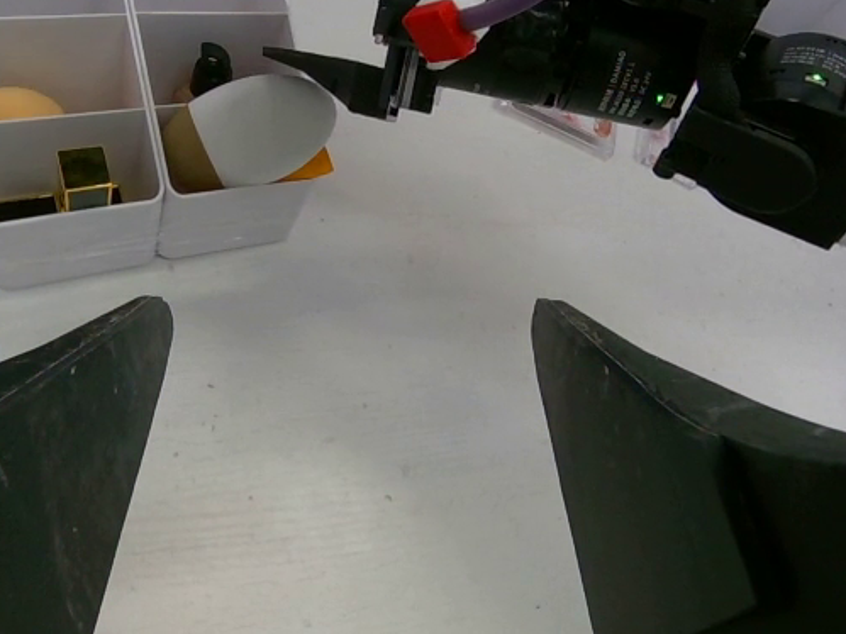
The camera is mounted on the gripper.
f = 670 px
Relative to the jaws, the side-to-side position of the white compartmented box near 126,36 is 13.7cm left.
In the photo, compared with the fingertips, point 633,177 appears higher.
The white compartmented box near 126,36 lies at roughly 37.8cm from the camera.
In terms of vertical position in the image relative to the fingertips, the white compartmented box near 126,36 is further up.
